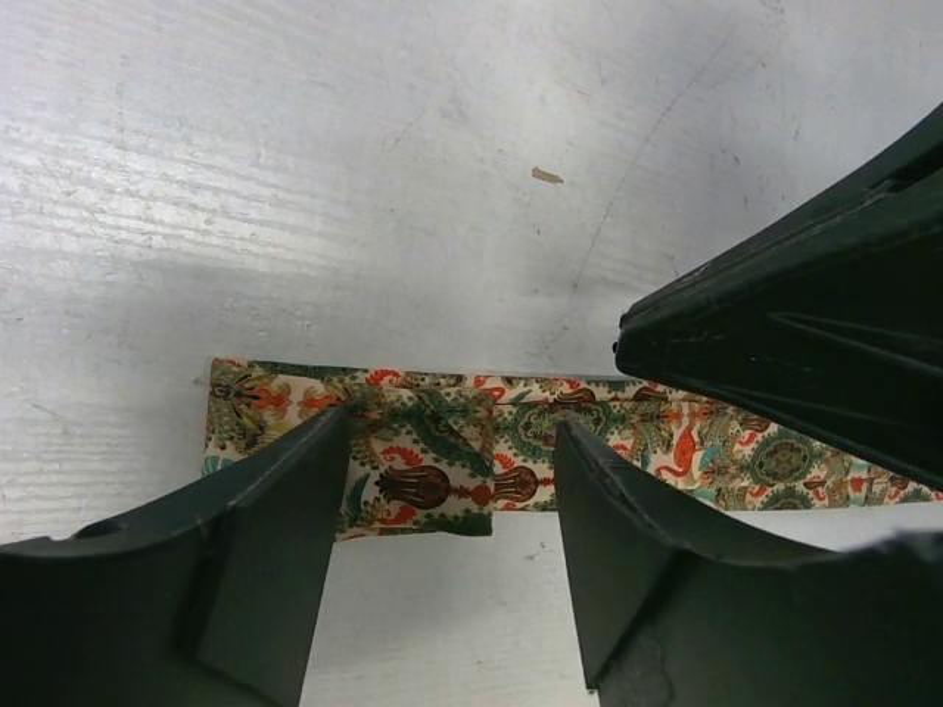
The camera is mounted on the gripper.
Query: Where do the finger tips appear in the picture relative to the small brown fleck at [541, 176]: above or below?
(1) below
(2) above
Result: 1
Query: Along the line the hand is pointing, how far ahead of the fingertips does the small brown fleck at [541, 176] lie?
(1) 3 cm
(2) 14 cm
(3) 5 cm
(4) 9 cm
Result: 4
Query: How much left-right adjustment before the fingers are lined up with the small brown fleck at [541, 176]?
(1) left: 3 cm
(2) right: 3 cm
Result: 2
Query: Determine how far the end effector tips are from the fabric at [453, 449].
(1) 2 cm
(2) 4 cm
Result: 2
